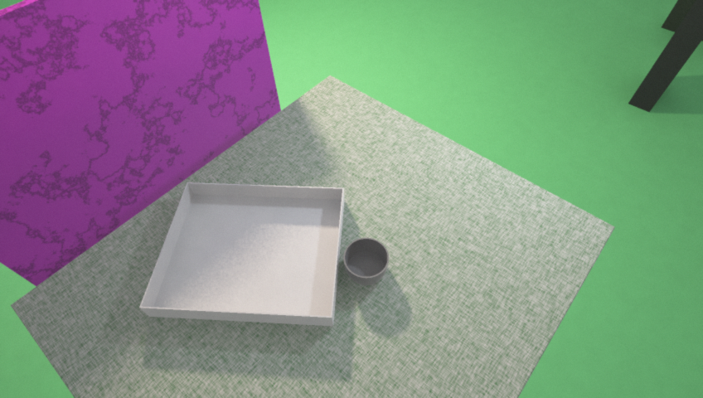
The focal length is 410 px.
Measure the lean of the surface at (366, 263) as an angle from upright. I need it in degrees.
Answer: About 90 degrees
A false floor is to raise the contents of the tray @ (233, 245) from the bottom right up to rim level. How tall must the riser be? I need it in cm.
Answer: About 3.6 cm
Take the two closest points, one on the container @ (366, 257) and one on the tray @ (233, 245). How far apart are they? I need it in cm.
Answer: About 1.0 cm
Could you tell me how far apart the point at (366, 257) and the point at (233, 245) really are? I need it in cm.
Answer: About 25.2 cm
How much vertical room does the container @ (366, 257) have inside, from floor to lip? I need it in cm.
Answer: About 3.7 cm
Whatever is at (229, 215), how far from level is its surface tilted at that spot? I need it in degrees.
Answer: About 0 degrees
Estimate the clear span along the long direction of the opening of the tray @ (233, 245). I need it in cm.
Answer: About 30.9 cm
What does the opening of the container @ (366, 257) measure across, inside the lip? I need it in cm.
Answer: About 7.4 cm
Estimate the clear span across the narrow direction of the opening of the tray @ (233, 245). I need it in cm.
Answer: About 25.6 cm
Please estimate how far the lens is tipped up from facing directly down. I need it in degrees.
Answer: About 37 degrees
